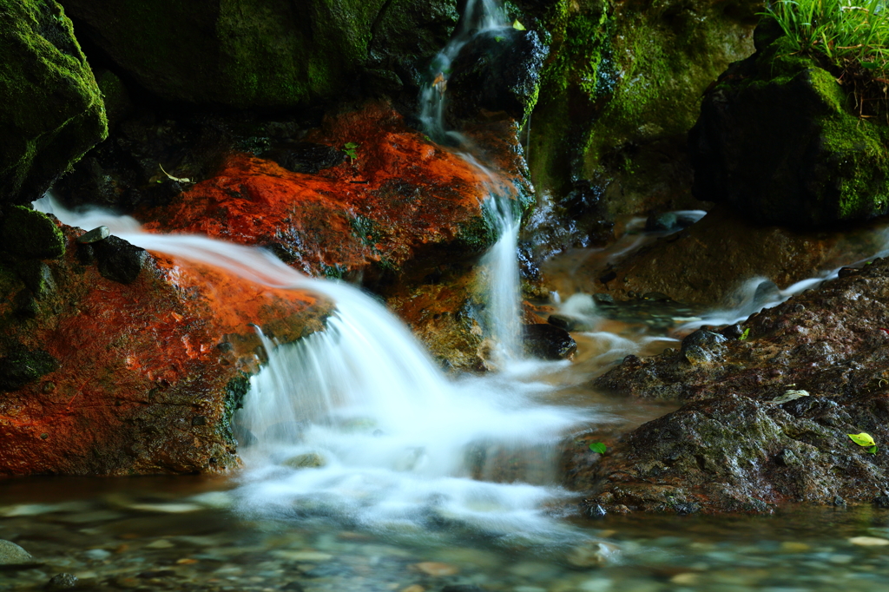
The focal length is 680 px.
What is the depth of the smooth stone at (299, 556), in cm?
222.7
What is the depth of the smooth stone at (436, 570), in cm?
215.3
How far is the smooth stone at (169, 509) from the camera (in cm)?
268.6
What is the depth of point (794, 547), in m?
2.275
